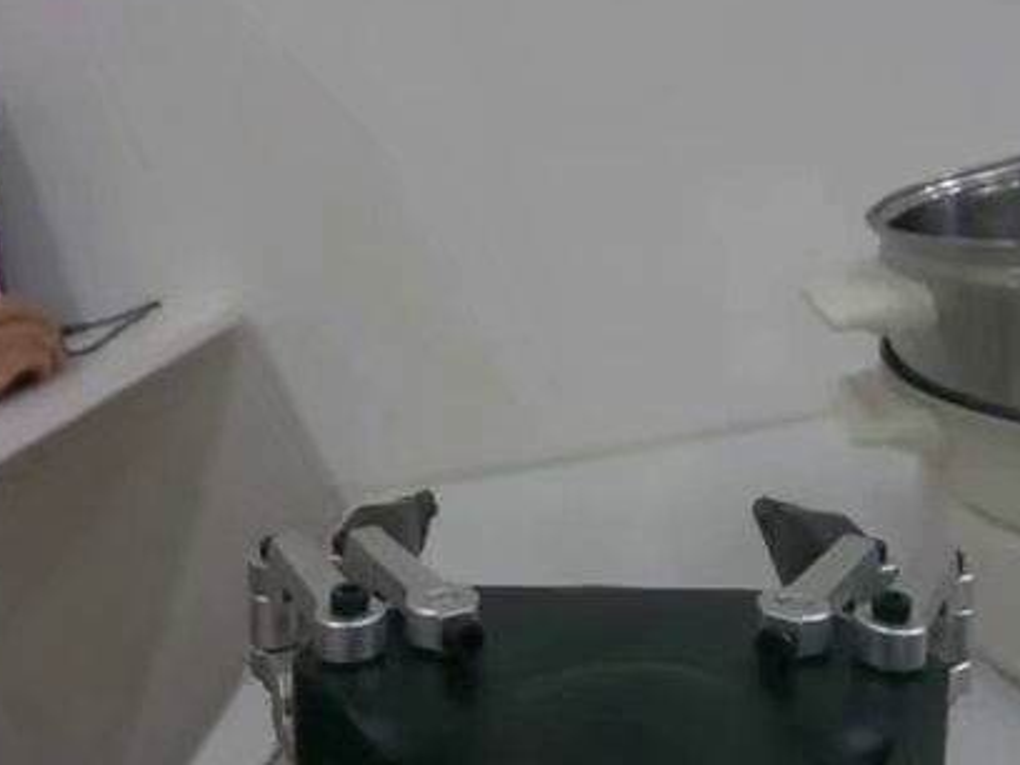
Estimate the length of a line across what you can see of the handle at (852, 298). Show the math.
Actual size: about 5.8 cm
Opposite edges: (808, 298), (931, 298)
Size in the image = 931 - 808 = 123 px
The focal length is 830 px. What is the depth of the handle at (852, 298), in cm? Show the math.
Distance from the camera = focal length * actual size / size in the image = 830 * 5.8 / 123 = 39.1 cm
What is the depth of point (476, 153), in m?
0.703
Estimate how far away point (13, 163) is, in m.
0.737
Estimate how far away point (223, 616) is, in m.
0.826
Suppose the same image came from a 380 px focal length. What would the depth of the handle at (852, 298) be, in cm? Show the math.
Distance from the camera = focal length * actual size / size in the image = 380 * 5.8 / 123 = 17.9 cm
